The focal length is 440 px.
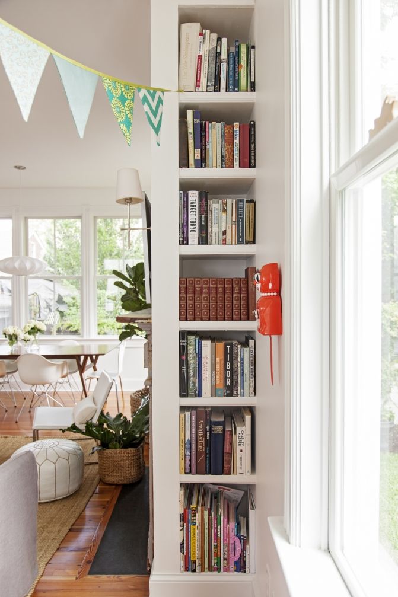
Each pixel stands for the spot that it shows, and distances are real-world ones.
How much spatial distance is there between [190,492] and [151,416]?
406mm

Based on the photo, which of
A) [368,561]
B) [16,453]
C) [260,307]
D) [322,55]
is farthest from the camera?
[16,453]

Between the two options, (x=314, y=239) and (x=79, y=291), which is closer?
(x=314, y=239)

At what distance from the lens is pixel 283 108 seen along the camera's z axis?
1.25m

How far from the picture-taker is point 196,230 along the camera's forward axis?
190 centimetres

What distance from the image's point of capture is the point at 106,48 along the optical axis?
2766 millimetres

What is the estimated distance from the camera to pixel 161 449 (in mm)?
1883

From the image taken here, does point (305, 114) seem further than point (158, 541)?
No

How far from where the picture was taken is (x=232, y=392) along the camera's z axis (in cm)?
191

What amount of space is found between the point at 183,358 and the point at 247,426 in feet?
1.33

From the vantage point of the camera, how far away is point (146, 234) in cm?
216

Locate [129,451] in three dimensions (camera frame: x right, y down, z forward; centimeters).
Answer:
(-48, 106, 309)

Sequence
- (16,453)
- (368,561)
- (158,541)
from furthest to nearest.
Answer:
(16,453)
(158,541)
(368,561)

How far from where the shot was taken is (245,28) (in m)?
2.04

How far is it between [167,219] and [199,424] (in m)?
0.88

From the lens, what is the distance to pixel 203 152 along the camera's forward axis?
6.32 ft

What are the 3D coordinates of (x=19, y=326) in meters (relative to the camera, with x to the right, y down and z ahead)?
(-2.53, 0.40, 6.26)

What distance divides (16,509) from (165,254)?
1114 mm

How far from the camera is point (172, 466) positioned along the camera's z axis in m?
1.88

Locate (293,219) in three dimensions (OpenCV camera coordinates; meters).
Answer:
(0.23, -0.19, 1.08)

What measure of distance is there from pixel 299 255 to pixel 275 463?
689mm

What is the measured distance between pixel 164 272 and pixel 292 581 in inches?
48.2
